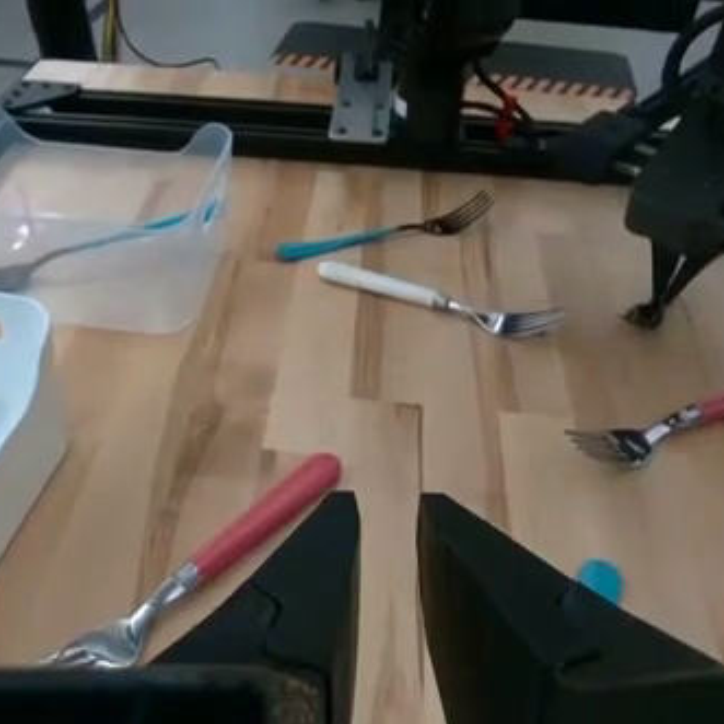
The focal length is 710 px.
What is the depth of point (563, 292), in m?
0.490
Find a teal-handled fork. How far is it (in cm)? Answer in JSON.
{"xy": [442, 226], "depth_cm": 54.1}
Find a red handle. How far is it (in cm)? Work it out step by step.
Pixel: (228, 547)
Edges: (200, 572), (336, 459)
Span in pixels = sqrt((336 - 200)**2 + (572 - 459)**2) = 177 px
Actual span ~ 9.1 cm
Distance = focal length * actual span / span in pixels = 710 * 9.1 / 177 = 36.5 cm
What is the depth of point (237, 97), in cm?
65.6
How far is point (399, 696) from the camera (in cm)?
29.3
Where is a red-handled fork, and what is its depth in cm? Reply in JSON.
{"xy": [622, 447], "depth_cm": 38.6}
